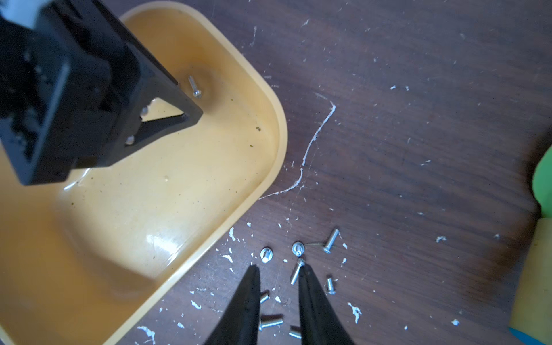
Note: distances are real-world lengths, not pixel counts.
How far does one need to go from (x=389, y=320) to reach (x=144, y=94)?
0.260 metres

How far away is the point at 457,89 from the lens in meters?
0.199

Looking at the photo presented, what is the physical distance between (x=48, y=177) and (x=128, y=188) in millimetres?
130

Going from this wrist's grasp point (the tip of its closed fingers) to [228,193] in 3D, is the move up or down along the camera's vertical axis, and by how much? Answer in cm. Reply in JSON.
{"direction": "up", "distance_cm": 2.8}

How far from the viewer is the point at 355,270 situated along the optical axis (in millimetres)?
189

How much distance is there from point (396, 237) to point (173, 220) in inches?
8.75

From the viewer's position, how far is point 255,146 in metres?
0.199

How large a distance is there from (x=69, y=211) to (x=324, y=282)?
0.270 metres

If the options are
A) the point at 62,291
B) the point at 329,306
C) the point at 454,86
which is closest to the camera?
the point at 329,306

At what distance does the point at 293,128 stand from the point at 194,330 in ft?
0.693

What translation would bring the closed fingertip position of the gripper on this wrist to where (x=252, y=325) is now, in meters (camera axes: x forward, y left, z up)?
(-0.020, 0.010, -0.006)

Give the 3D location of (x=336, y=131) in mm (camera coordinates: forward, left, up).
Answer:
(199, -62, 37)

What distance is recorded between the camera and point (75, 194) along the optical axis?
202 millimetres

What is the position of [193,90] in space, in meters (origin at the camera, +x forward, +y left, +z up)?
(0.205, 0.087, 0.078)

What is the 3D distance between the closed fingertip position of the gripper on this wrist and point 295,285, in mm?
111

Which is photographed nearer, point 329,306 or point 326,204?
point 329,306

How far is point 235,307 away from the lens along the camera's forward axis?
6.9 cm

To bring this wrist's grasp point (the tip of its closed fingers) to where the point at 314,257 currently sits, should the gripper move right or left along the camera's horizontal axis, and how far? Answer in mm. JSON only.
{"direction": "right", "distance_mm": 38}

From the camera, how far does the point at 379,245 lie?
0.190 meters

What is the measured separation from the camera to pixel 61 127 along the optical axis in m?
0.076

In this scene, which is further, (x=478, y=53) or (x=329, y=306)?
(x=478, y=53)

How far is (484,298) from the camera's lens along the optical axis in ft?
0.603

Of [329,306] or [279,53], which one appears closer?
[329,306]

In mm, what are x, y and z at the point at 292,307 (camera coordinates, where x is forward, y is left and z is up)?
(188, -16, -125)

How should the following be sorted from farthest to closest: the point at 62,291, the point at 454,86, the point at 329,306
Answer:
1. the point at 454,86
2. the point at 62,291
3. the point at 329,306

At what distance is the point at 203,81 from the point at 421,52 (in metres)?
0.232

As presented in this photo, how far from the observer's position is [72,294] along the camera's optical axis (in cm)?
17.3
